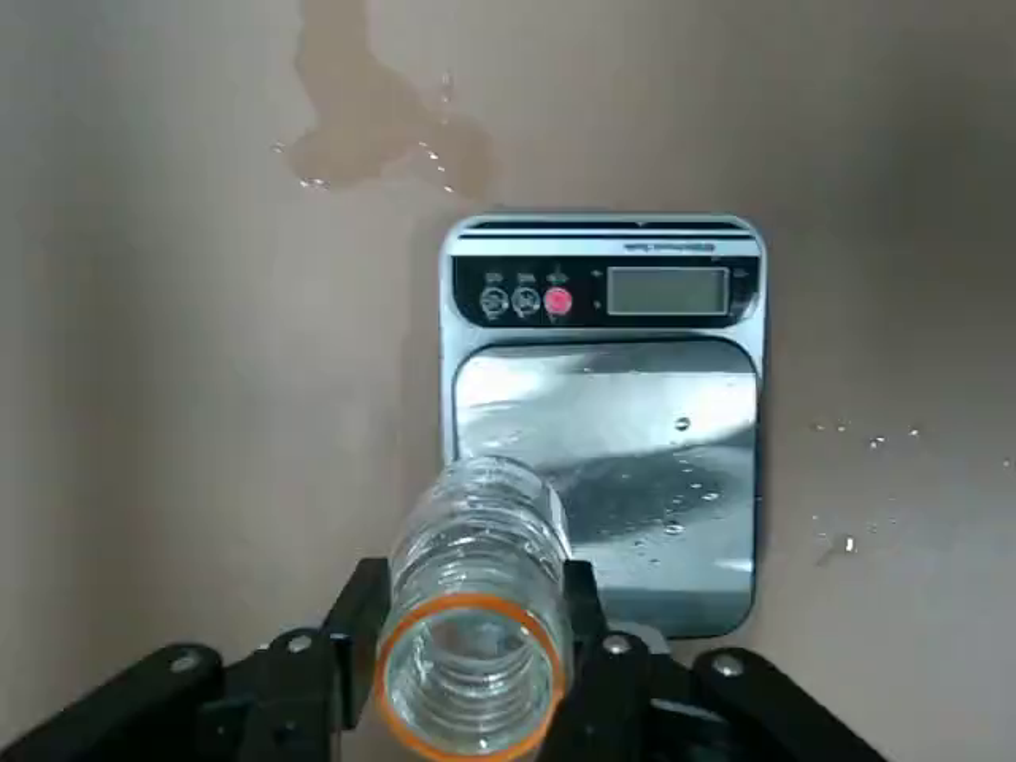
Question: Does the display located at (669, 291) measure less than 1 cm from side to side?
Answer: no

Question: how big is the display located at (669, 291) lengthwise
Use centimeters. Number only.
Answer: 5

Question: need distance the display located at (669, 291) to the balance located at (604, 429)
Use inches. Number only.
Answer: 3

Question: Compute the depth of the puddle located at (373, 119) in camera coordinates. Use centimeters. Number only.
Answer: 29

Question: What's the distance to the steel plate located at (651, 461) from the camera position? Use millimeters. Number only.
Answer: 274

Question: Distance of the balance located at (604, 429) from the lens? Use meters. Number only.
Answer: 0.27

